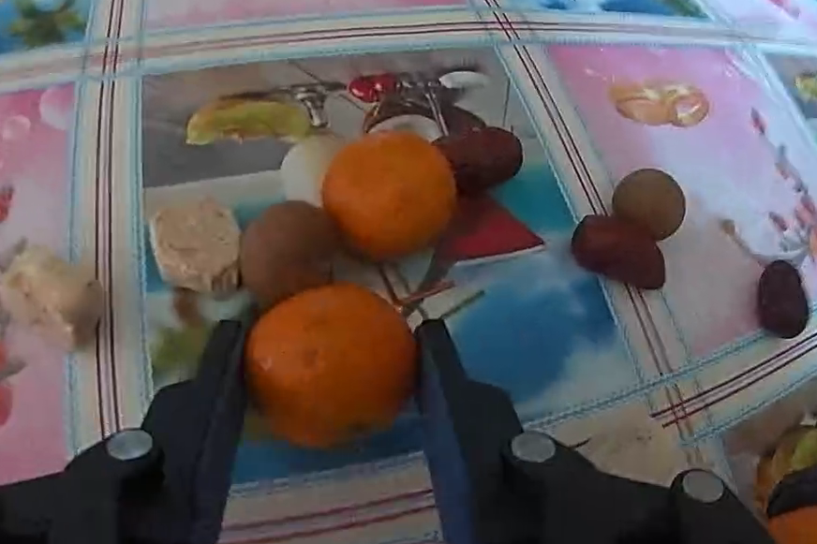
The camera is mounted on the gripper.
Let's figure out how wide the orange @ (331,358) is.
Approx. 3.3 cm.
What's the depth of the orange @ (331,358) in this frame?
Approx. 10.1 cm.
